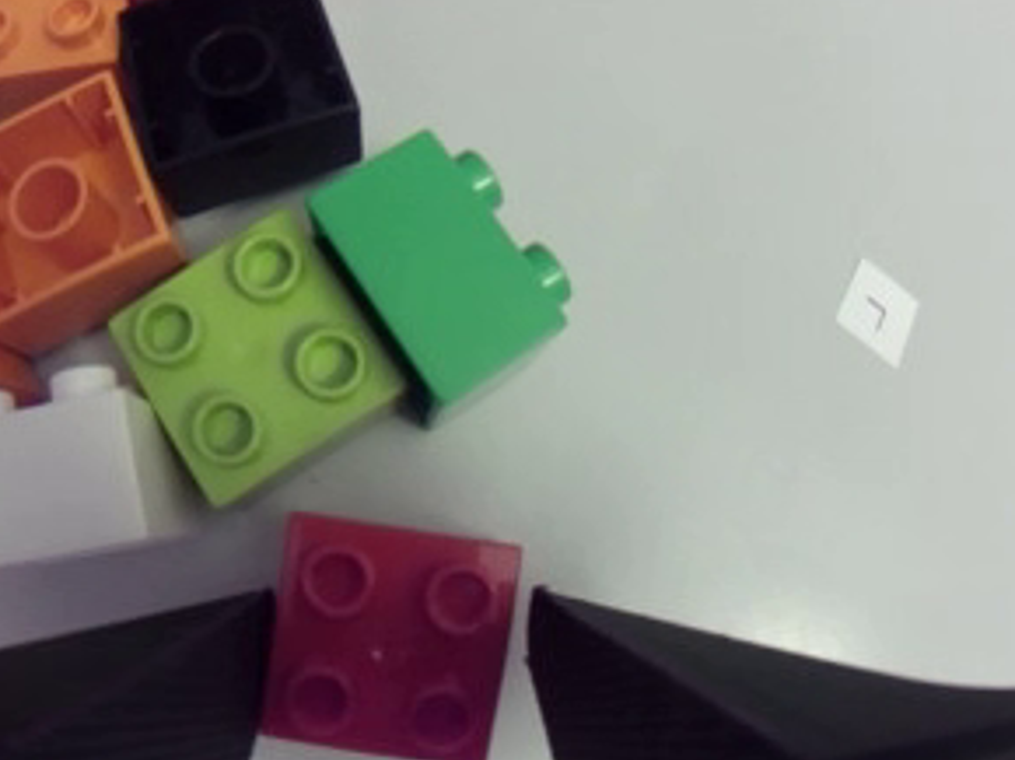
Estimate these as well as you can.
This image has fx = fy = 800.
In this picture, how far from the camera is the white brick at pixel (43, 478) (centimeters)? 9.1 cm
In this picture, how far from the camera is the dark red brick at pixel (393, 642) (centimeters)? 12.0 cm
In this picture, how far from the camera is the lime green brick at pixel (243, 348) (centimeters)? 10.6 cm
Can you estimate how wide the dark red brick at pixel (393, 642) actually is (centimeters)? 3.7 cm
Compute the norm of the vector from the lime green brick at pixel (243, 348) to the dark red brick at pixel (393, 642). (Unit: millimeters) 51 mm
